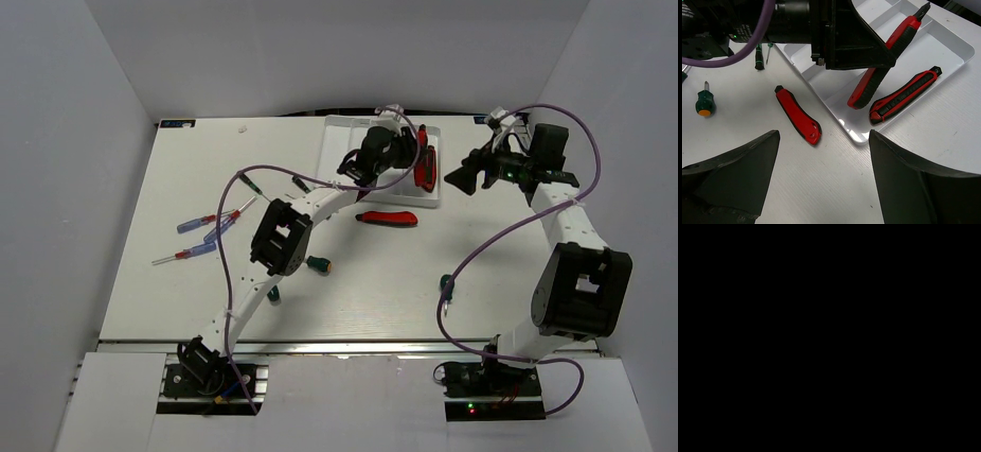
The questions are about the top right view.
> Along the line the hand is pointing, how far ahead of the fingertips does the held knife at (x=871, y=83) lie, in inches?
4.2in.
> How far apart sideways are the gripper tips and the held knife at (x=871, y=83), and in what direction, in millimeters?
59mm right.
